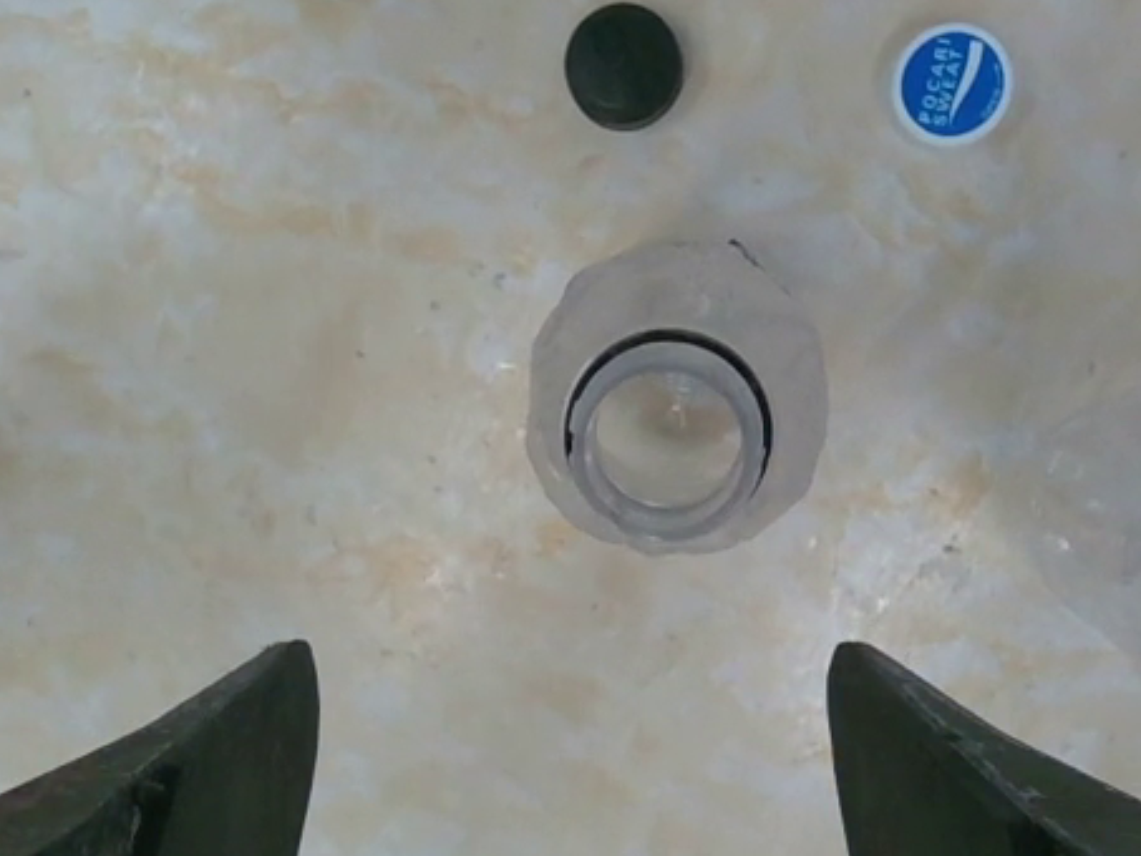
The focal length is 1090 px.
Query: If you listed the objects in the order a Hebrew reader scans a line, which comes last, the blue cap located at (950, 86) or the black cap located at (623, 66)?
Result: the black cap
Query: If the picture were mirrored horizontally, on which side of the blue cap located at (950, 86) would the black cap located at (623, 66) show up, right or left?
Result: right
